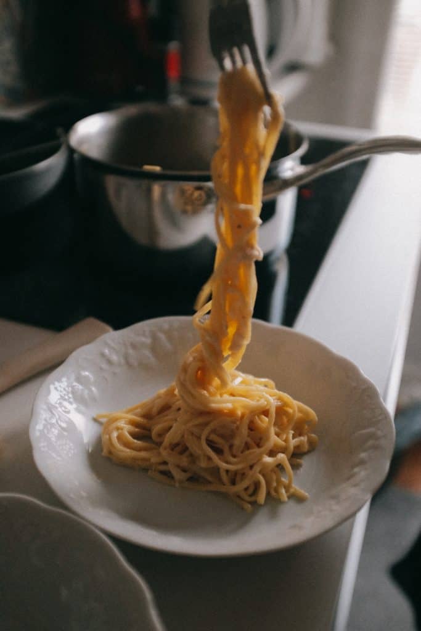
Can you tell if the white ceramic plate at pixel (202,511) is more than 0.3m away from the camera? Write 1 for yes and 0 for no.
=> 1
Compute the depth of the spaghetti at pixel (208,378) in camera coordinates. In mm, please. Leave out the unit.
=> 631
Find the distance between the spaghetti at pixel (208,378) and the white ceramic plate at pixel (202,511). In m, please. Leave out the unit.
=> 0.097
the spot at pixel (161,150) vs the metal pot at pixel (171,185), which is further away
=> spot at pixel (161,150)
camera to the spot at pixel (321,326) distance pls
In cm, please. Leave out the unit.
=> 75.7
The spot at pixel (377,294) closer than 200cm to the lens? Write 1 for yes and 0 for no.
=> 1
